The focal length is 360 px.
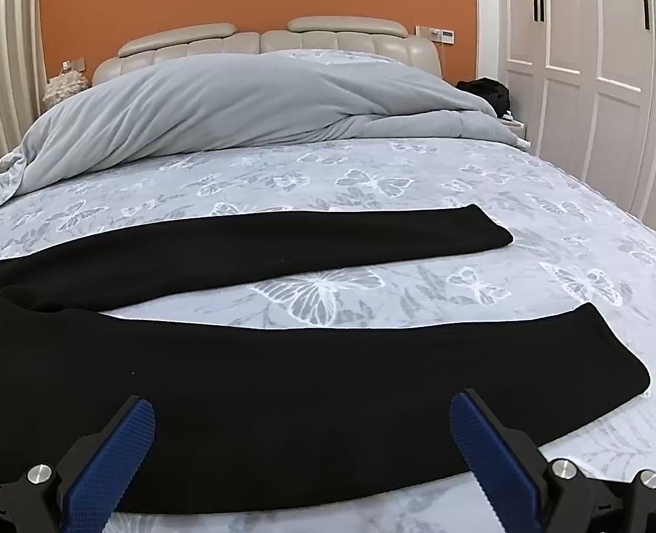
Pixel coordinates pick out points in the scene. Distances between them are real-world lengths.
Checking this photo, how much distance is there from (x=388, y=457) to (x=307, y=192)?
0.481 metres

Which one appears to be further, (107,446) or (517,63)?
(517,63)

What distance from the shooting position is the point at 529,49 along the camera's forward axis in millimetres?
1555

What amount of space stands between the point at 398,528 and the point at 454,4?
2.454 m

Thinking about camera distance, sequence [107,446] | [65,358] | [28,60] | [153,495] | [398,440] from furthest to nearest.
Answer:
1. [28,60]
2. [65,358]
3. [398,440]
4. [153,495]
5. [107,446]

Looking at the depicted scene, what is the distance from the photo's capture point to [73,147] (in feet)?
2.456

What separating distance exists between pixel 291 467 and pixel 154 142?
89.7 centimetres

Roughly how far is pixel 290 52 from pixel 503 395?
1.648 metres

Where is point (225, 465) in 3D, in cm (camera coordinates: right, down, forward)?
(-6.2, 12.3, 19.2)

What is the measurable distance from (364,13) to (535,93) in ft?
3.458

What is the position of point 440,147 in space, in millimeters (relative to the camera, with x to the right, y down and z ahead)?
(320, -339, 950)

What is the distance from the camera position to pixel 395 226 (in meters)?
0.467

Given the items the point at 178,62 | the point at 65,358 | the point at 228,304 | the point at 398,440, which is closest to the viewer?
the point at 398,440

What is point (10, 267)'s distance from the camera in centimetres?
35.8

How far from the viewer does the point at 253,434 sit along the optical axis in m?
0.213

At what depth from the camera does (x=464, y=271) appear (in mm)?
399

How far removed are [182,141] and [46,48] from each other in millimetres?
1887

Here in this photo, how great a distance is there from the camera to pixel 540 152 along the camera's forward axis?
1.692 metres

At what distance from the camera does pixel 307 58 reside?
134.8 cm

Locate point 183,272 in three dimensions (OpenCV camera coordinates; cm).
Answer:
(-15.5, 0.5, 36.5)

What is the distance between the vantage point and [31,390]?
21.3 cm

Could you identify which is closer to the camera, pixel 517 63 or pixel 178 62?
pixel 178 62

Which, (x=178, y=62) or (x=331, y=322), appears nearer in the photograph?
(x=331, y=322)
